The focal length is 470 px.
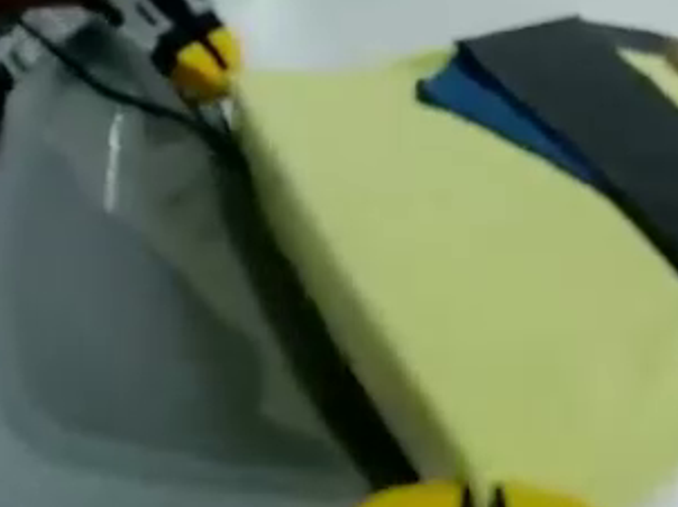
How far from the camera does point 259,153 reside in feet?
0.81

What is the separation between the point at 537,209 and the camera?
202mm

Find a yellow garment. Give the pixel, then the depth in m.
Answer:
(486,277), 0.169 m

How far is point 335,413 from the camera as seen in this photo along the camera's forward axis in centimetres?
19.5

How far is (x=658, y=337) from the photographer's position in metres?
0.15

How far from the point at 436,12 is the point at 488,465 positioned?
19.10 inches

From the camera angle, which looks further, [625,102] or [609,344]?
[625,102]

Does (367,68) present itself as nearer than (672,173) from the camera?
No

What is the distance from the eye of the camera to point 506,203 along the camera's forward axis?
0.21 meters

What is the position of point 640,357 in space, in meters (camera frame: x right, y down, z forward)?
(0.106, 0.039, 0.140)

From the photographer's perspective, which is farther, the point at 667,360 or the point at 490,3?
the point at 490,3

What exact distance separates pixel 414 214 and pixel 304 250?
1.91 inches

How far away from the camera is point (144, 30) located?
0.916 ft

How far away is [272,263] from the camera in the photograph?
0.27 meters

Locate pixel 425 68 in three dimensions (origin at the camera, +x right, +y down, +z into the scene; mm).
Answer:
(63, -148, 351)

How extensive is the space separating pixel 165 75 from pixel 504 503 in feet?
1.05

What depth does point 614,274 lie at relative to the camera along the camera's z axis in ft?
0.55

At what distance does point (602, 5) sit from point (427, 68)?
10.19 inches

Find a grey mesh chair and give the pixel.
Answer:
(93, 357)
